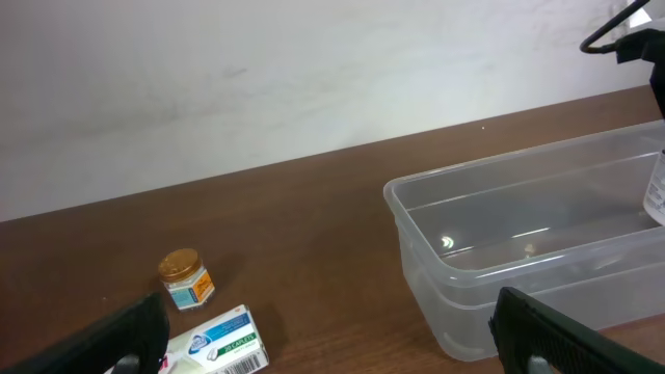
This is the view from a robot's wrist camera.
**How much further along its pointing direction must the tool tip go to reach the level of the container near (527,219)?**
Around 22.6 centimetres forward.

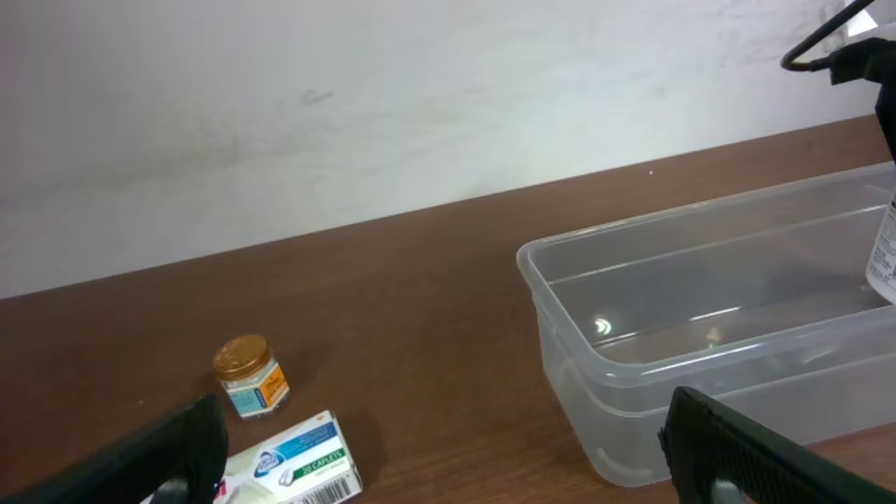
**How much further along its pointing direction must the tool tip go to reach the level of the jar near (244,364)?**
Around 17.7 centimetres forward.

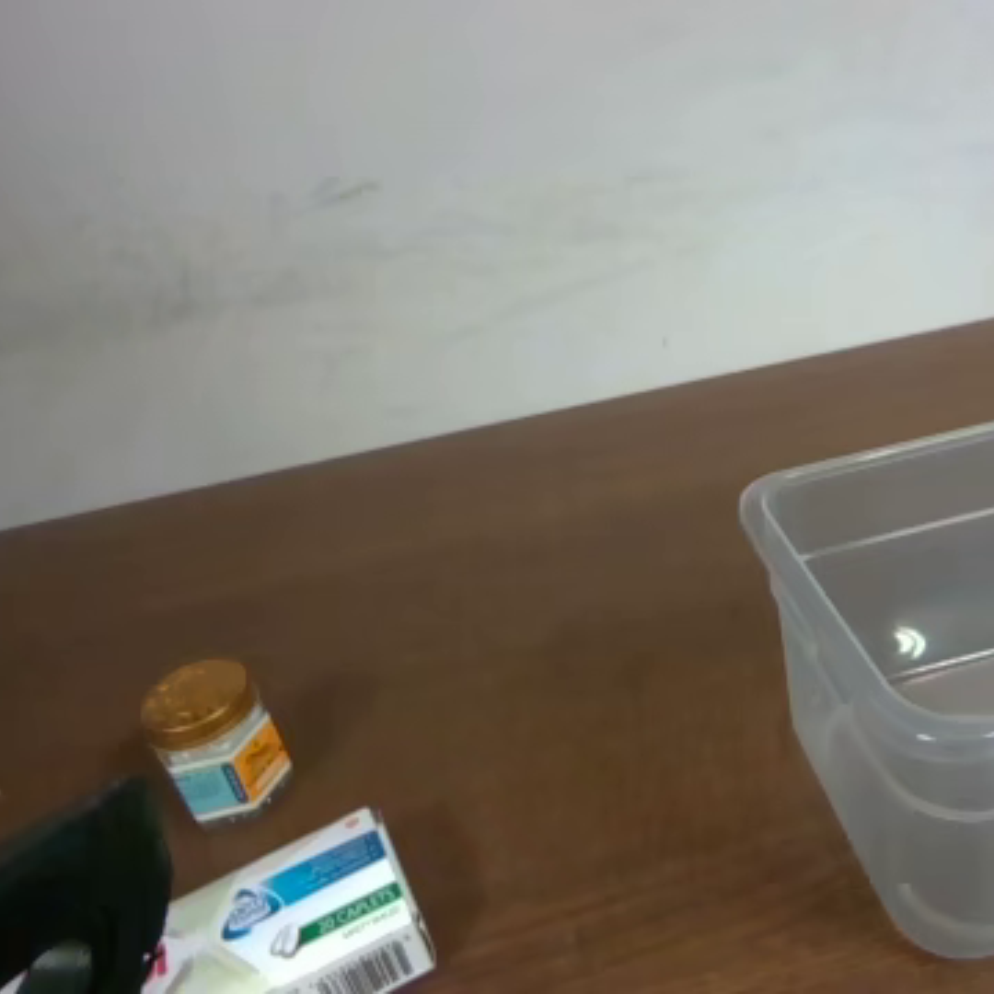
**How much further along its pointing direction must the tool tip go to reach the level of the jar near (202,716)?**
Around 17.7 centimetres forward.

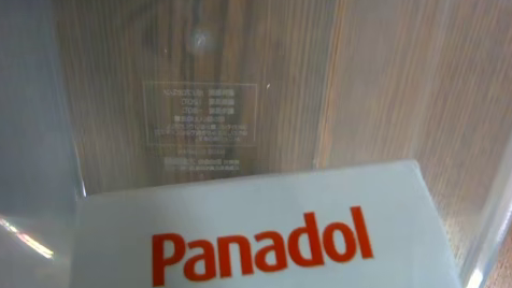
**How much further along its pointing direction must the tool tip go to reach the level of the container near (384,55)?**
Around 8.5 centimetres forward.

